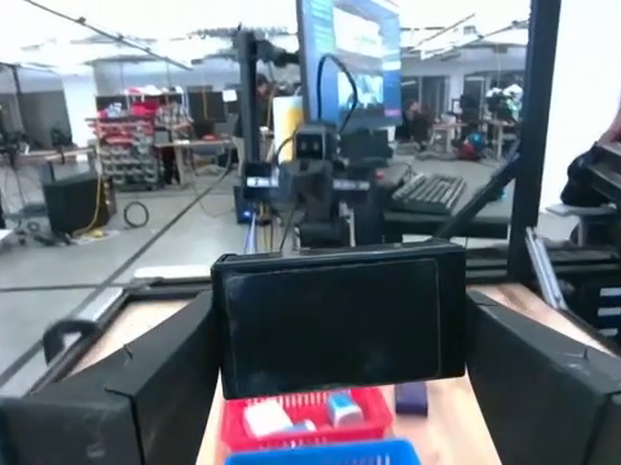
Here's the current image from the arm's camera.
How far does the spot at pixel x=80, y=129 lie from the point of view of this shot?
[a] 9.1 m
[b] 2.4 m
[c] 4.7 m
c
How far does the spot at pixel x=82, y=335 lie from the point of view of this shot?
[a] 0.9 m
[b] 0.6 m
b
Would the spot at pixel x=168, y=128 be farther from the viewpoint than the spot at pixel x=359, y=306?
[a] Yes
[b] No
a
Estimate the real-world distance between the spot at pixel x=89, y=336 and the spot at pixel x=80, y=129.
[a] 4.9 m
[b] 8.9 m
a
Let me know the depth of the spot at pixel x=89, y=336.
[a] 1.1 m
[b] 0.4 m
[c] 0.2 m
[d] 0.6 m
d
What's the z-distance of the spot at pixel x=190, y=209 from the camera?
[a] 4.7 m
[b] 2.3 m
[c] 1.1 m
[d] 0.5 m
a
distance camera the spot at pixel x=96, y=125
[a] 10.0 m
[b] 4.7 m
b
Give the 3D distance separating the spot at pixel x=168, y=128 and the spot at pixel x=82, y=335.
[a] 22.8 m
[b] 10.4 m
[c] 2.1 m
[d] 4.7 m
d
